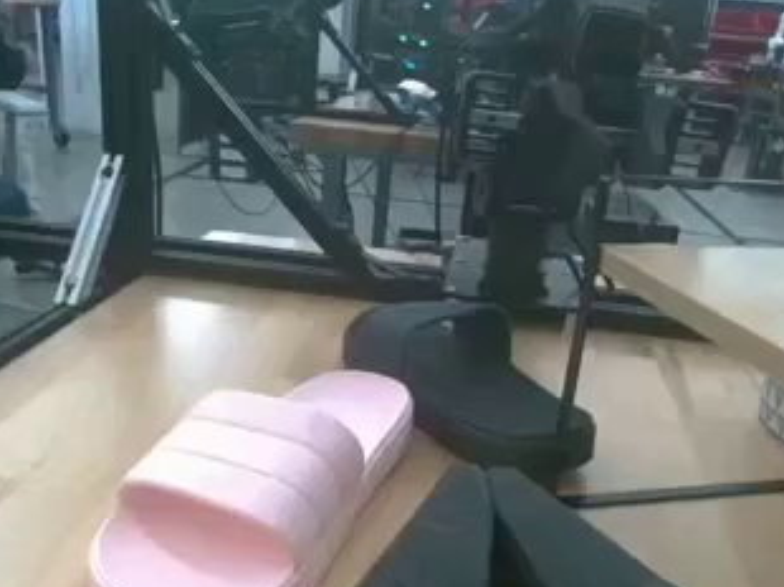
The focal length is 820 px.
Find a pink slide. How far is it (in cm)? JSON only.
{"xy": [251, 484], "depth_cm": 35.0}
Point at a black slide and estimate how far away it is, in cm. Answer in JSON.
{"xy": [436, 345], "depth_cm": 54.5}
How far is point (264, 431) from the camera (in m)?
0.38
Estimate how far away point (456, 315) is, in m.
0.55
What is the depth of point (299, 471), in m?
0.36
